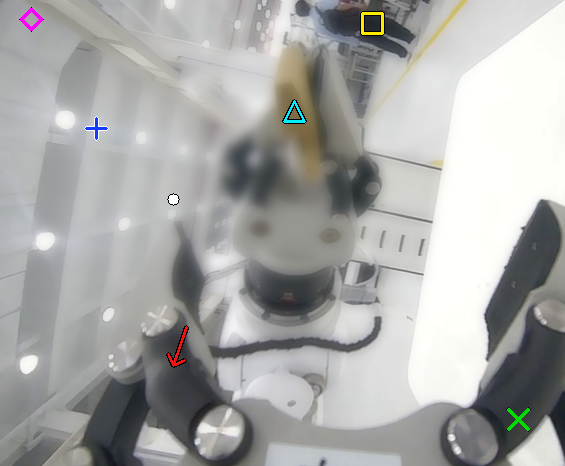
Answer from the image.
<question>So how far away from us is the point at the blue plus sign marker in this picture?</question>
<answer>17 feet</answer>
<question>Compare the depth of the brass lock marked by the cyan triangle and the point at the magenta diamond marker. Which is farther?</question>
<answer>The point at the magenta diamond marker</answer>
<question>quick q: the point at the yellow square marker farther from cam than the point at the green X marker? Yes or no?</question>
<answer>Yes</answer>
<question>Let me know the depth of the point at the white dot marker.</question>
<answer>24 feet</answer>
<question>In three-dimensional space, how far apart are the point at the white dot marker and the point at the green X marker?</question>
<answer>25 feet</answer>
